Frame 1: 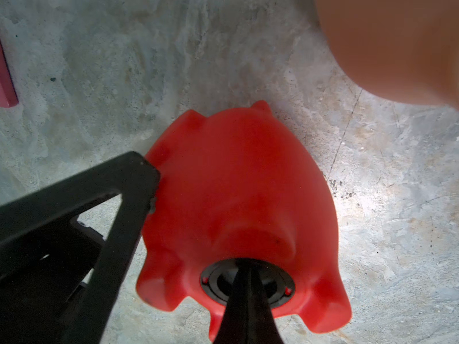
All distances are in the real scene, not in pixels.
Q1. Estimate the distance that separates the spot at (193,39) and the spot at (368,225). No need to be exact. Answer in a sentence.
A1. A straight line from the spot at (193,39) to the spot at (368,225) would be 0.20 m long.

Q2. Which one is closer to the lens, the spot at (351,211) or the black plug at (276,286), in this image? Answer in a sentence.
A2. Out of the spot at (351,211) and the black plug at (276,286), closest to the camera is the black plug at (276,286).

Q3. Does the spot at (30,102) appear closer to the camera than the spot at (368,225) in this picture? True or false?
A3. False.

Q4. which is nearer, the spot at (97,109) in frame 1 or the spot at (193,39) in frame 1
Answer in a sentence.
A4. Of the two, the spot at (97,109) in frame 1 and the spot at (193,39) in frame 1, the one nearest the camera is the spot at (193,39) in frame 1.

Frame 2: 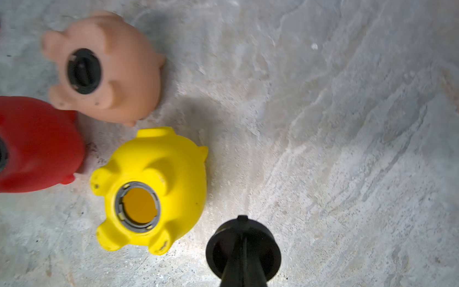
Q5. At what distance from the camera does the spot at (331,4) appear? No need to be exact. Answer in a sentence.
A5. The spot at (331,4) is at a depth of 0.25 m.

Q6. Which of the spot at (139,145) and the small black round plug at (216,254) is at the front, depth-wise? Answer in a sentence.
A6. For the spot at (139,145) versus the small black round plug at (216,254), closer to the camera is the small black round plug at (216,254).

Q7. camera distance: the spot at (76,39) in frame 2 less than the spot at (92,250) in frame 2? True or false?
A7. True.

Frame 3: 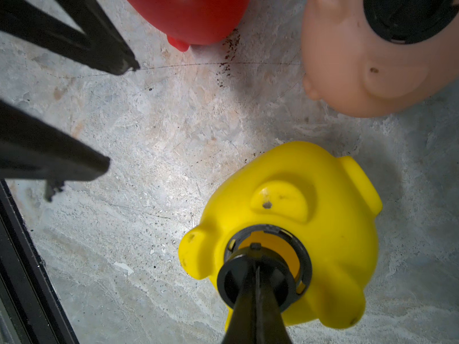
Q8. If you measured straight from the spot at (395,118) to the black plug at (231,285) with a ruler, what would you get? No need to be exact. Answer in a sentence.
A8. From the spot at (395,118) to the black plug at (231,285) it is 0.20 m.

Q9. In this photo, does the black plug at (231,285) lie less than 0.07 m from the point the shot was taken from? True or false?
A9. False.

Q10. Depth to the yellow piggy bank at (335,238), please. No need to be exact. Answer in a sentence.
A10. In camera coordinates, the yellow piggy bank at (335,238) has a depth of 0.09 m.

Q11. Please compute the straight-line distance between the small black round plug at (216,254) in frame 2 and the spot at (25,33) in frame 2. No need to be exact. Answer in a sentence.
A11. From the small black round plug at (216,254) in frame 2 to the spot at (25,33) in frame 2 it is 0.52 m.

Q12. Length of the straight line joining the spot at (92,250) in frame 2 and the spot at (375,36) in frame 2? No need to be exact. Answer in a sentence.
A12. In the real scene, the spot at (92,250) in frame 2 and the spot at (375,36) in frame 2 are separated by 0.49 m, point to point.

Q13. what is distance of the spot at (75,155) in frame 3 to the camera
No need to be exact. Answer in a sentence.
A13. From the lens, the spot at (75,155) in frame 3 is about 0.07 m away.

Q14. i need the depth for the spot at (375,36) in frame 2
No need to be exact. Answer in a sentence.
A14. Looking through the camera, the spot at (375,36) in frame 2 is about 0.23 m away.

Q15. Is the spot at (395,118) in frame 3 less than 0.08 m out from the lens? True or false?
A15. False.

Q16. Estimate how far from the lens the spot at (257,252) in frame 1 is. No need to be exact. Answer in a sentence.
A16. Measured from the camera, the spot at (257,252) in frame 1 is 0.08 m away.

